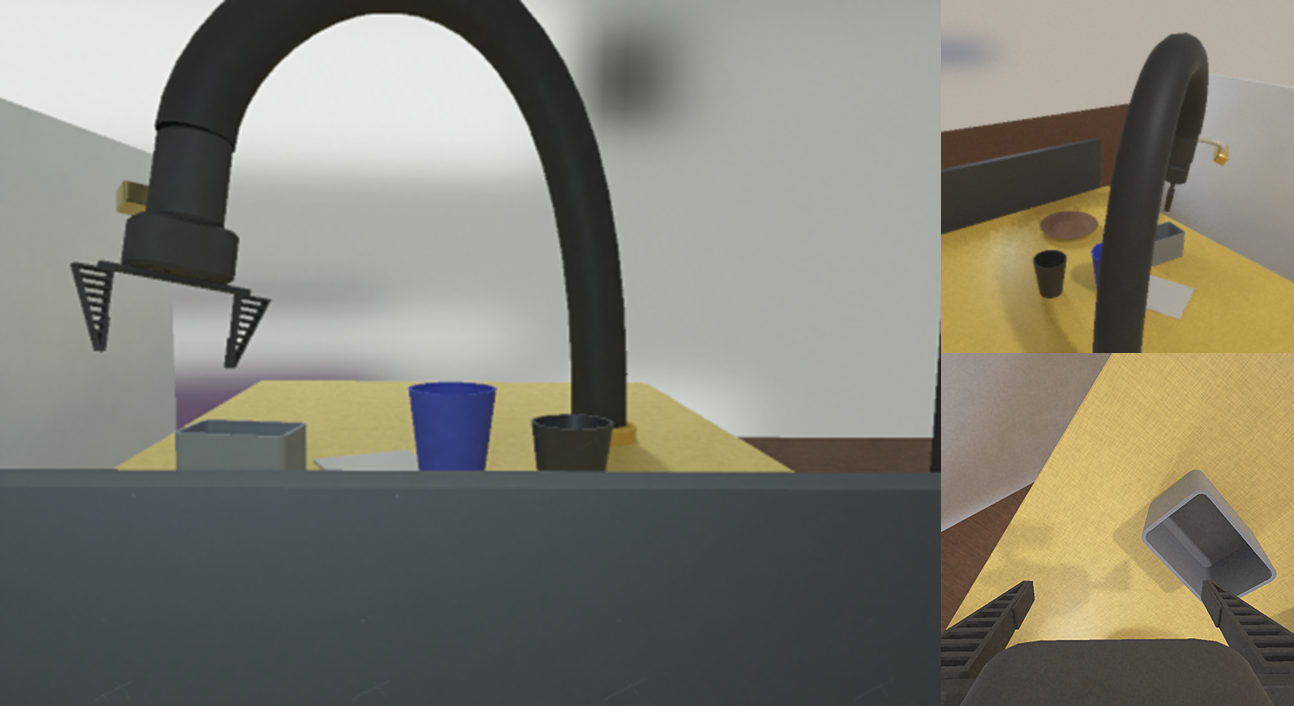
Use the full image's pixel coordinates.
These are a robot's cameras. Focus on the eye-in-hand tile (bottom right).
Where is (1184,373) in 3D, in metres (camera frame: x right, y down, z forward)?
(0.056, -0.129, 0.213)

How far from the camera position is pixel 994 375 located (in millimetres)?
379

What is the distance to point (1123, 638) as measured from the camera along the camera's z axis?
14.14 inches

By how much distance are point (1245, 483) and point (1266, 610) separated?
0.16 meters

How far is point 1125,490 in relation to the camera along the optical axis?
0.27 m

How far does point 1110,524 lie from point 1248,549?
0.476 ft

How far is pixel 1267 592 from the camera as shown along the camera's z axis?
0.929 ft

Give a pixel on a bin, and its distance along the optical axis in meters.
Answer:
(1205, 538), 0.268 meters

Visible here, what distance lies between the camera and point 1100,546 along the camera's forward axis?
0.991ft

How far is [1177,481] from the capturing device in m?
0.25

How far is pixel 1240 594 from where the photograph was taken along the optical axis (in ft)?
0.71

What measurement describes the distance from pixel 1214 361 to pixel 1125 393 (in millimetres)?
75

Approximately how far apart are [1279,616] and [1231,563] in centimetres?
10.6

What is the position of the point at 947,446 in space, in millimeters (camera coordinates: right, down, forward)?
(-254, -125, 398)

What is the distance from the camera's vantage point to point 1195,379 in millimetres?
212
